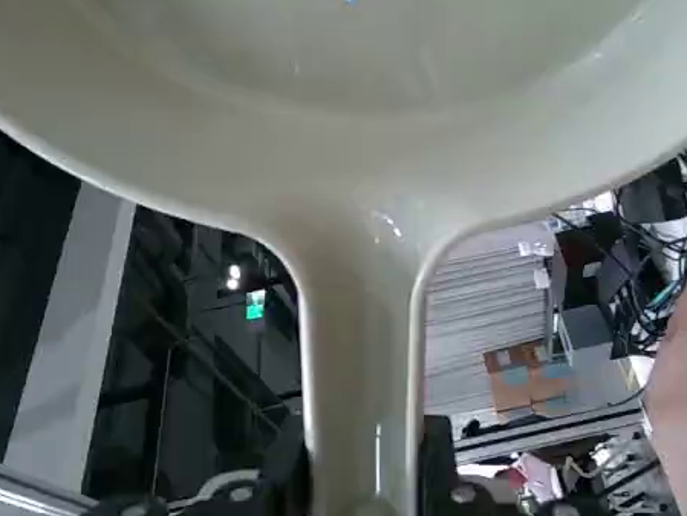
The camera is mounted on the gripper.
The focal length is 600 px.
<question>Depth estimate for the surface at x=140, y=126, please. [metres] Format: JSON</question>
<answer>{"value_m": 0.16}</answer>
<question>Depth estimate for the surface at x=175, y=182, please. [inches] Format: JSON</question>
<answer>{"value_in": 6}</answer>
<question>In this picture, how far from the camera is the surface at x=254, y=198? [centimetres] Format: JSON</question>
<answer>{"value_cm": 16}</answer>
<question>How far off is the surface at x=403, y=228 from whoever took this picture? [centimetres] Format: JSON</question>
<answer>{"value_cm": 15}</answer>
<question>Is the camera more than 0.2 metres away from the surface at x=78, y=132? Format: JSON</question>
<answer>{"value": false}</answer>
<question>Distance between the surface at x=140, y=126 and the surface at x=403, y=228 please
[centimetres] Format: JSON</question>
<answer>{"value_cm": 8}</answer>
